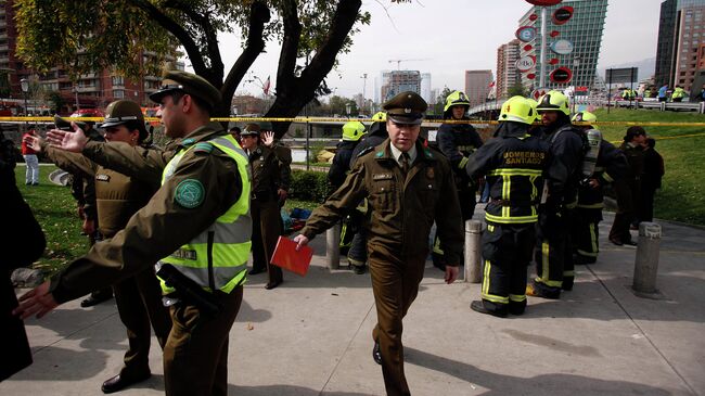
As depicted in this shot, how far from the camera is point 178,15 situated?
10.3 meters

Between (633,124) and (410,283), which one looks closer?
(410,283)

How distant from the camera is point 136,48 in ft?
34.2

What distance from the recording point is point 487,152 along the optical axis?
15.5 ft

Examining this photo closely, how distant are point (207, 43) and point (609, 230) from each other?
9257 mm

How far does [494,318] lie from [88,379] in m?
3.73

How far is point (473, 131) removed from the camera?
22.0 ft

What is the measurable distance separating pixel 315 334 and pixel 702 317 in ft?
13.4

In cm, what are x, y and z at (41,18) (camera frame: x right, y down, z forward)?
(-551, -318, 819)

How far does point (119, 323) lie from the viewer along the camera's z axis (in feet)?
15.1

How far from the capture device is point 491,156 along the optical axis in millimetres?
4699

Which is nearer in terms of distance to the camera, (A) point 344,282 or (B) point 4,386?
(B) point 4,386

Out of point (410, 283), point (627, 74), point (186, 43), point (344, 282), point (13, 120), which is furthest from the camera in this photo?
point (627, 74)

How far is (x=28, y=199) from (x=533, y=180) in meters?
11.5

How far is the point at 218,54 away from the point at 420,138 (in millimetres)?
7129

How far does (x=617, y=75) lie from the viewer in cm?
3083

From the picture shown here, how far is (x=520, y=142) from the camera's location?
462 cm

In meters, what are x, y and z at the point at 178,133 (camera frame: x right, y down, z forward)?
(-0.91, -0.33, 2.40)

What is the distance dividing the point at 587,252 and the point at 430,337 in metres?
3.75

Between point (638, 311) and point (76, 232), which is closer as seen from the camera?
point (638, 311)

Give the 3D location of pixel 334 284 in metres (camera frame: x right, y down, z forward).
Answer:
(-0.23, 1.10, 5.84)

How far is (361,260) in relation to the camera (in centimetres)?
631

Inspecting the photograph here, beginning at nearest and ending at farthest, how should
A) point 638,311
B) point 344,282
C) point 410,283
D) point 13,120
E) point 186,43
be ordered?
1. point 410,283
2. point 638,311
3. point 344,282
4. point 13,120
5. point 186,43
